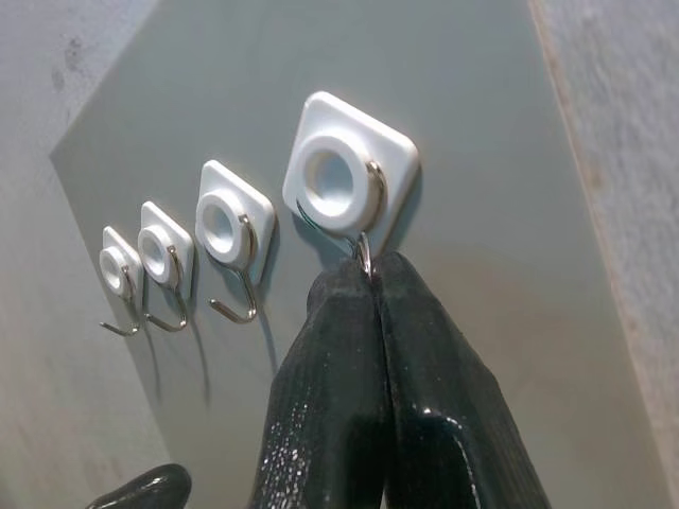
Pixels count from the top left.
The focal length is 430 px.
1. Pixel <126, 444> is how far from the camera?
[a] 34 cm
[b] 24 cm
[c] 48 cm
[a]
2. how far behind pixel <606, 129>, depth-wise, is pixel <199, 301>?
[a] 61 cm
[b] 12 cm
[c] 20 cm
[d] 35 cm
[b]
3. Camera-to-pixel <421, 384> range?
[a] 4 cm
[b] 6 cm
[b]
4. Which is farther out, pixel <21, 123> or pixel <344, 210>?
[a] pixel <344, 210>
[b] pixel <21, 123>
[b]
